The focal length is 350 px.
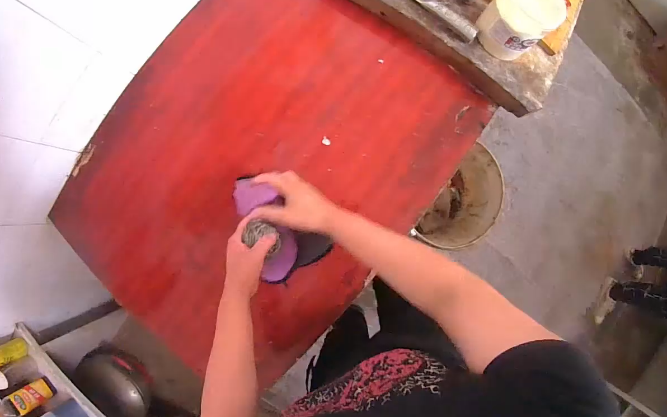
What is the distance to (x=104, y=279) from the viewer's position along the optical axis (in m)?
0.585

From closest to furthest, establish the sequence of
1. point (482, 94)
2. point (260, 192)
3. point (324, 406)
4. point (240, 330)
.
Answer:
1. point (324, 406)
2. point (240, 330)
3. point (260, 192)
4. point (482, 94)

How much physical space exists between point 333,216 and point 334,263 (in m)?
0.130

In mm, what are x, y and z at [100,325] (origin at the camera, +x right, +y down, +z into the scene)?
(-920, 488, 1092)

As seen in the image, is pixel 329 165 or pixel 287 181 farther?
pixel 329 165

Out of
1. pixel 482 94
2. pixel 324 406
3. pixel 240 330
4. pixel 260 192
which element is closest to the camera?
pixel 324 406

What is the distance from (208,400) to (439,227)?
44.12 inches

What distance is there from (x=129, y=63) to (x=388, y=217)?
0.561 m

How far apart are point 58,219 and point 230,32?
0.545 m

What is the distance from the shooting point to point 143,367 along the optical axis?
48.13 inches

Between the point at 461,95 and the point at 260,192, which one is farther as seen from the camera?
the point at 461,95

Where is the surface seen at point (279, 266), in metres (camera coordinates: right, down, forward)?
(-0.084, 0.092, 0.537)

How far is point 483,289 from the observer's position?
1.153ft

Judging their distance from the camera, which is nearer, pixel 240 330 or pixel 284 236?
pixel 240 330

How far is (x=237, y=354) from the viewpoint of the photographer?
0.417 metres

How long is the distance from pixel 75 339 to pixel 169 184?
0.890 meters

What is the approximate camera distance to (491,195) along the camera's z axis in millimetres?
1078

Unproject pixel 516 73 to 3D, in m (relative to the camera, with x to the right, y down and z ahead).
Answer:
(0.329, -0.232, 0.516)

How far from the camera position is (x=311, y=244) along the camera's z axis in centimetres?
68.0

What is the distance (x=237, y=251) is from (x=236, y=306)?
0.254 feet

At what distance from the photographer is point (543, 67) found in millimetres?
515

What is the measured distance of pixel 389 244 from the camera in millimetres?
440

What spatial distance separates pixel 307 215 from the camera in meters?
0.467
